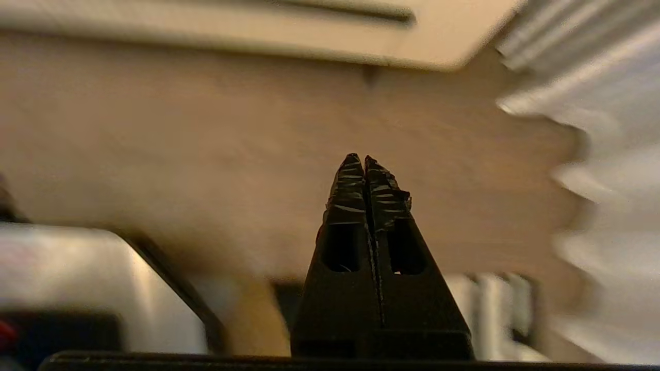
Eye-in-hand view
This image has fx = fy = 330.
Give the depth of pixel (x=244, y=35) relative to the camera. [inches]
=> Maybe 23.0 in.
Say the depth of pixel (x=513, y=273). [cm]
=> Close to 72.4 cm.
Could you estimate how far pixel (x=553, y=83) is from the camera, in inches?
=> Approximately 26.1 in.
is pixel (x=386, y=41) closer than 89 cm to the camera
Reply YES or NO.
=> YES
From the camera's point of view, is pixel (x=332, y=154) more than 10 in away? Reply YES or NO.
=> YES
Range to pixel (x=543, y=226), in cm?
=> Estimated at 75.6 cm.
